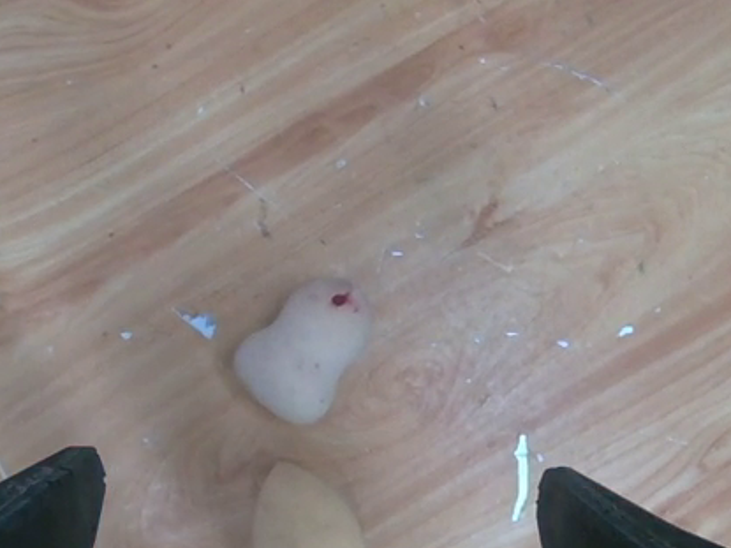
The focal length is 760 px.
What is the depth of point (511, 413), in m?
0.297
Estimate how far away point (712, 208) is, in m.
0.302
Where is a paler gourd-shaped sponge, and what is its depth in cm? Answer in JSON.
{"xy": [302, 353], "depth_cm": 25.6}
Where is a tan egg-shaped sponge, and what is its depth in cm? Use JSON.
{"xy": [309, 538], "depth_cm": 25.5}
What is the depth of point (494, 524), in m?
0.297
